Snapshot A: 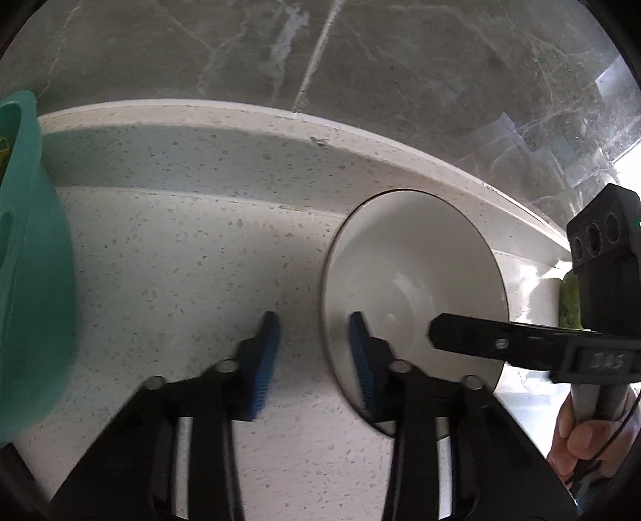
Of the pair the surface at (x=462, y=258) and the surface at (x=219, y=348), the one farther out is the surface at (x=462, y=258).
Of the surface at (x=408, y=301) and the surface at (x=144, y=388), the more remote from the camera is the surface at (x=408, y=301).
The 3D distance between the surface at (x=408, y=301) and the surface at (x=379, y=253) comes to 4 cm.
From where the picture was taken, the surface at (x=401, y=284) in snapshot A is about 16 cm away.
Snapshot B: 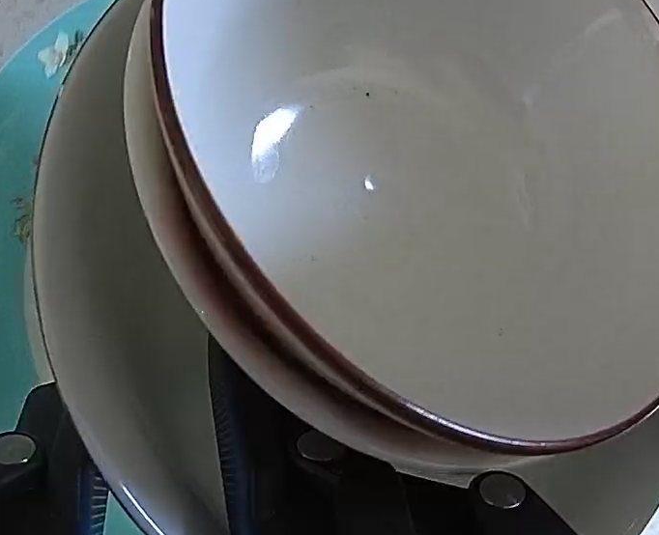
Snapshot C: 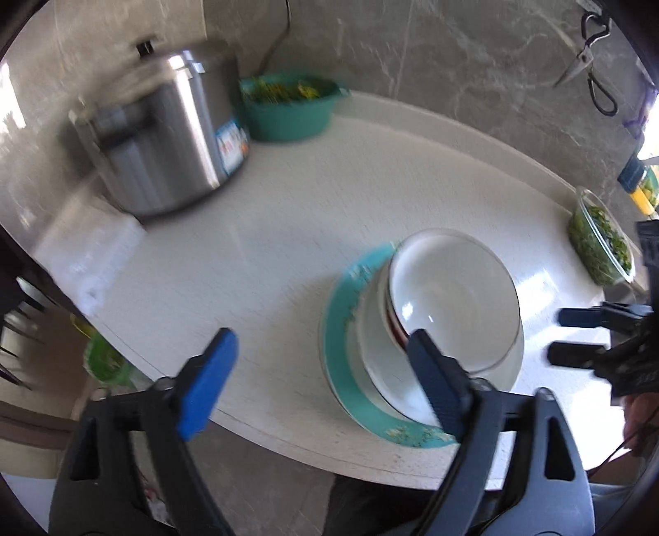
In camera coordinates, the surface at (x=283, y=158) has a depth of 44 cm.
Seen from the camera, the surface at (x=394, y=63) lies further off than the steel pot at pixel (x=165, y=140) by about 15 cm.
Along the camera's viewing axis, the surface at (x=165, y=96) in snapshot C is 21 cm out.
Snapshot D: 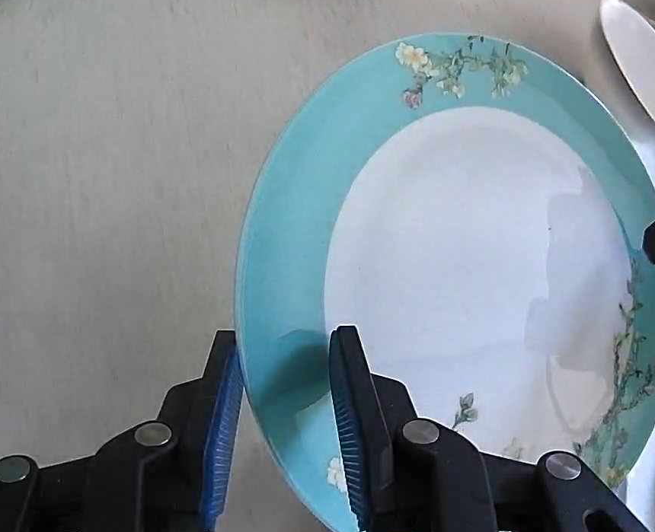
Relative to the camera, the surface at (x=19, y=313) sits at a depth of 17 cm.
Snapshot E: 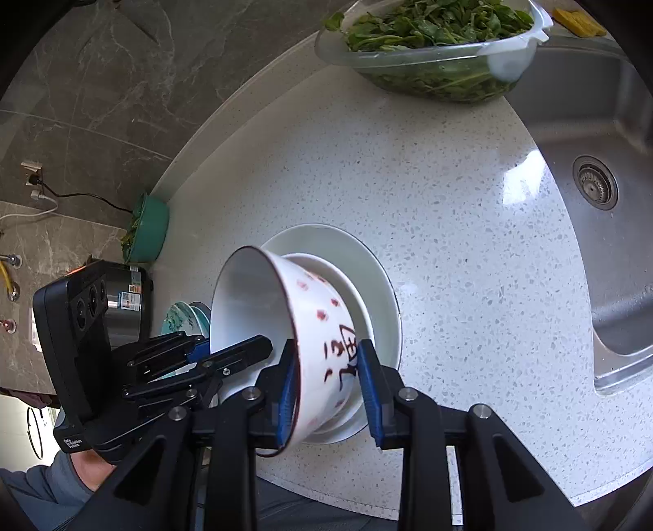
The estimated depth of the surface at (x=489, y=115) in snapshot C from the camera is 41 cm.
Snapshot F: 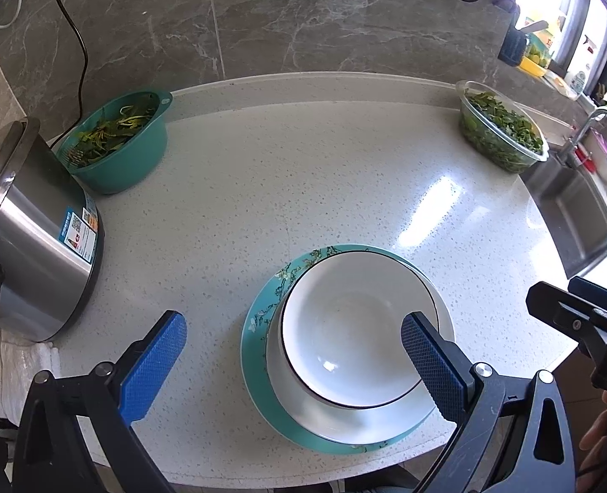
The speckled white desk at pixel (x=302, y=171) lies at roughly 40 cm from the camera.
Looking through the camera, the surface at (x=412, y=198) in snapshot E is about 19 cm away.
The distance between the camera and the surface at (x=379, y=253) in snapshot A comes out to 16 cm.
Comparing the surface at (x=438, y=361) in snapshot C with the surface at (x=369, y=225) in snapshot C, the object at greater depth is the surface at (x=369, y=225) in snapshot C.
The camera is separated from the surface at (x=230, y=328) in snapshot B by 7 cm.
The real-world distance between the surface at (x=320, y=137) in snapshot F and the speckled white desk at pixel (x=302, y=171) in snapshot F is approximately 10 cm.
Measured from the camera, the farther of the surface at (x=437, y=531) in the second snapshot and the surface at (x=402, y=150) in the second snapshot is the surface at (x=402, y=150) in the second snapshot.
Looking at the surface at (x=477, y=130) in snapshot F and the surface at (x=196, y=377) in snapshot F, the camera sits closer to the surface at (x=196, y=377) in snapshot F.
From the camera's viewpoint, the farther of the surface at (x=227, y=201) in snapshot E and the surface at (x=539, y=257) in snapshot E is the surface at (x=227, y=201) in snapshot E.
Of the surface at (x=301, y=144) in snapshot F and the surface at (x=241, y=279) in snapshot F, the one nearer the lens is the surface at (x=241, y=279) in snapshot F.
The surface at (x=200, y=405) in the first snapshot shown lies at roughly 6 cm from the camera.
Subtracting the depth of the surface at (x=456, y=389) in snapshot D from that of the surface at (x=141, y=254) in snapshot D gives 6 cm.
